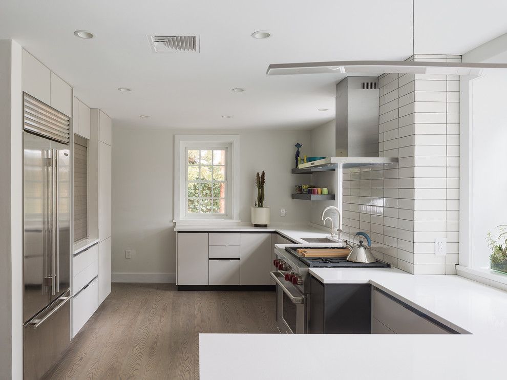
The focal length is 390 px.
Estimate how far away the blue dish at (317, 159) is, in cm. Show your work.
Edges: (306, 160), (325, 157)
True span: about 22.8 cm
Span in the image = sqrt((325 - 306)^2 + (160 - 157)^2) = 19 px
Distance = focal length * true span / span in the image = 390 * 22.8 / 19 = 468.0 cm
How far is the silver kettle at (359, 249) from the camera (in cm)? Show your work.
Edges: (361, 231), (361, 263)
True span: about 22.8 cm
Span in the image = 263 - 231 = 32 px
Distance = focal length * true span / span in the image = 390 * 22.8 / 32 = 277.9 cm
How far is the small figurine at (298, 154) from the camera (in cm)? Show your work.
Edges: (297, 142), (297, 166)
True span: about 34.6 cm
Span in the image = 166 - 142 = 24 px
Distance = focal length * true span / span in the image = 390 * 34.6 / 24 = 562.2 cm
